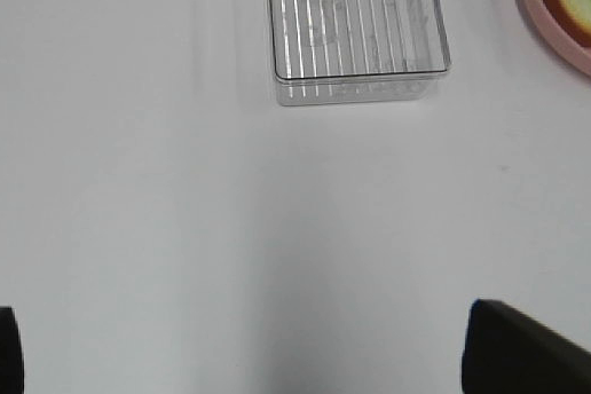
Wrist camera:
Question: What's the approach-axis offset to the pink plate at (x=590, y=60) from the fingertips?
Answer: Around 34.7 cm to go.

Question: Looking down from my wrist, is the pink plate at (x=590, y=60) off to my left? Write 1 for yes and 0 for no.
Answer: 0

